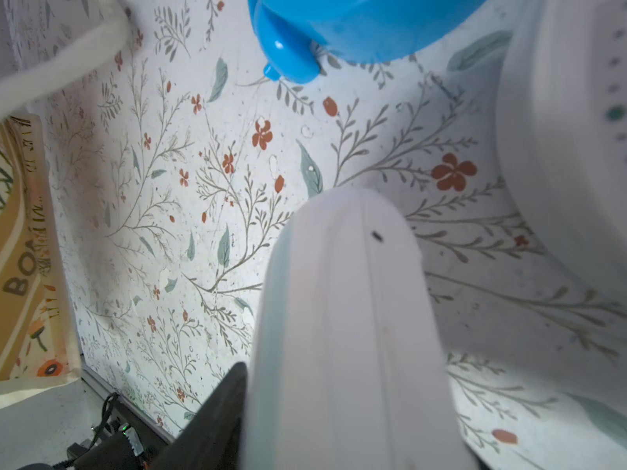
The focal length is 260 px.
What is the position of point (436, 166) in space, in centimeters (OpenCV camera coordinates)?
(4.9, -2.5, 10.3)

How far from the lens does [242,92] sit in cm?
15.9

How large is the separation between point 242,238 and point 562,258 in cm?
16.3

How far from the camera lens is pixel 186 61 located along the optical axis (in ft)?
0.611

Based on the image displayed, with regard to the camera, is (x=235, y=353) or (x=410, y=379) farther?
(x=235, y=353)

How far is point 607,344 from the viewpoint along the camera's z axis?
0.271 feet

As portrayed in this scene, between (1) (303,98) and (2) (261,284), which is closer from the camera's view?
(1) (303,98)

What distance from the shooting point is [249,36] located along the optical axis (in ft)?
0.487

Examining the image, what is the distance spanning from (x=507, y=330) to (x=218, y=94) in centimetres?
19.6

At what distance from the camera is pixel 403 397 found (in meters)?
0.066

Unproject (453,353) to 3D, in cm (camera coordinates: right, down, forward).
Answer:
(6.0, 4.7, 11.1)

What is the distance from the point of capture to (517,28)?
8.0cm

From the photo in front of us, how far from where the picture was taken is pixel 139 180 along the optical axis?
0.262m

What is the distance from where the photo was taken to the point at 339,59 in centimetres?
11.9

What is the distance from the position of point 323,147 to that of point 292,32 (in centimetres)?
4.7

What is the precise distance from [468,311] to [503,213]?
1.51 inches

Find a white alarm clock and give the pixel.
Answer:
(598, 142)
